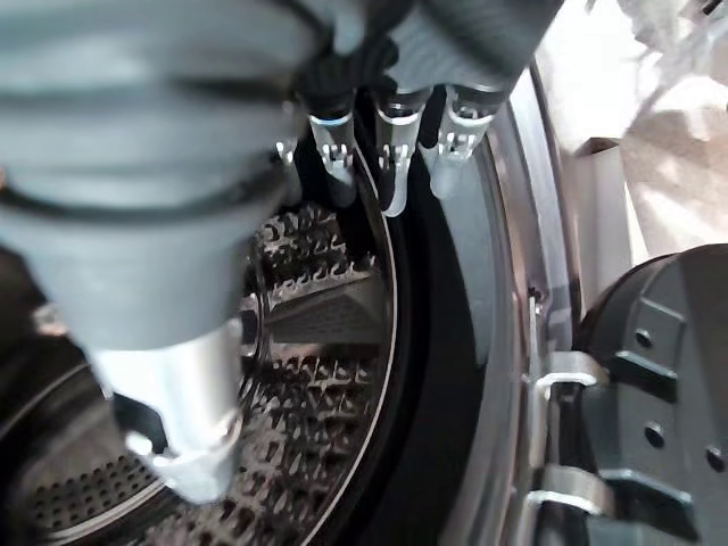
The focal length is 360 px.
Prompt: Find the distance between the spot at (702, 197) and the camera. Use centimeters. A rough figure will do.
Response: 56 cm

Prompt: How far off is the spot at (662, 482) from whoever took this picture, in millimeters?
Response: 153 mm

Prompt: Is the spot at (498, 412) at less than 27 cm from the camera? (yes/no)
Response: Yes

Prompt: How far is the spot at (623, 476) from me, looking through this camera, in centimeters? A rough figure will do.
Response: 15 cm

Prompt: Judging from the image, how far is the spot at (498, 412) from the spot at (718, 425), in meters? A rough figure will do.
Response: 0.11 m

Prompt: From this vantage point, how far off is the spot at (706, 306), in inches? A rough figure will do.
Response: 9 in

